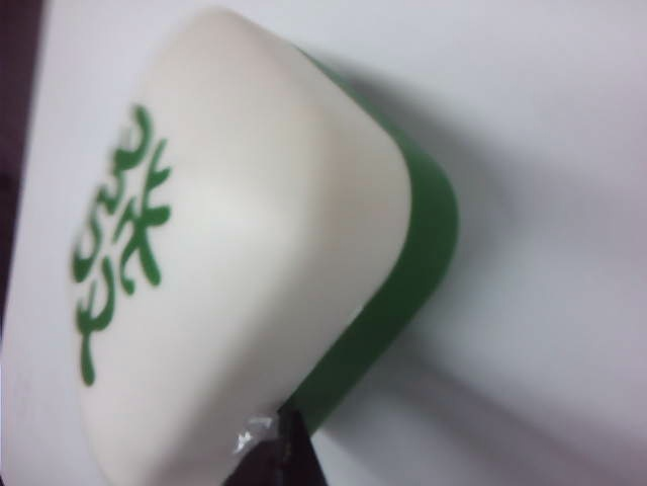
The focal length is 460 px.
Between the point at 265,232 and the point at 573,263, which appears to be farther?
the point at 573,263

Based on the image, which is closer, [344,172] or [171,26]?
[344,172]

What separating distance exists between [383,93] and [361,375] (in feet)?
0.27

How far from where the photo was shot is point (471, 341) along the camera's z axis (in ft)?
0.42

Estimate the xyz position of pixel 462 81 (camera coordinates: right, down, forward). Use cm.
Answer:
(3.5, -4.2, 12.2)

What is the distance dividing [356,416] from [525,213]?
0.269ft

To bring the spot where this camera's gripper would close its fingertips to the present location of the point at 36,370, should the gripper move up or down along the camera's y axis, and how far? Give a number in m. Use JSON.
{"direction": "down", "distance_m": 0.033}

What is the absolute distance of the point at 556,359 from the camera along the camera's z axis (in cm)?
11.7

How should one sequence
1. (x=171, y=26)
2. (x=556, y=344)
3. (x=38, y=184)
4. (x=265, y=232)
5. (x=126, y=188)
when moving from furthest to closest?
(x=38, y=184), (x=171, y=26), (x=556, y=344), (x=126, y=188), (x=265, y=232)

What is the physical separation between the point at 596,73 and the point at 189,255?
98 millimetres

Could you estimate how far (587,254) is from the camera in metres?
0.11

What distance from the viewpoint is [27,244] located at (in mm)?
247

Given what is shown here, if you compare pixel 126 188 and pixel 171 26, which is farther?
pixel 171 26

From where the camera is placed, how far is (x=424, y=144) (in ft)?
0.42

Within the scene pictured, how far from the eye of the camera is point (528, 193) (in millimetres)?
116

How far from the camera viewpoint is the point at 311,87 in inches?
3.40

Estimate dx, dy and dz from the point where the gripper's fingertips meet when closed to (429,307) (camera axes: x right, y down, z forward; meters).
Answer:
(0.038, -0.018, 0.037)

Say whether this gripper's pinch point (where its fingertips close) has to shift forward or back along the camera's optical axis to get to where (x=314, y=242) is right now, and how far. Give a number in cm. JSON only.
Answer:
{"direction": "back", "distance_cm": 2.0}

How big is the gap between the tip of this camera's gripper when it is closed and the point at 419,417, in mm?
57

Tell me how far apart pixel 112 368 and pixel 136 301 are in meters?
0.02

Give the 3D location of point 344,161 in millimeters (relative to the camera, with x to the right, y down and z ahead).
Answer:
(3, -14, 79)

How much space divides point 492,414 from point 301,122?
0.10m

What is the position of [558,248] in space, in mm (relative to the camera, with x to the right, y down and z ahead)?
(57, 2, 114)

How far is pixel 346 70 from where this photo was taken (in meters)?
0.14

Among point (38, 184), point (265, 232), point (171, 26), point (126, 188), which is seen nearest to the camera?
point (265, 232)

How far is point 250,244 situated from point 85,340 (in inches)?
2.02

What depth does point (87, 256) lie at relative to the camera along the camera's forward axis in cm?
10.5
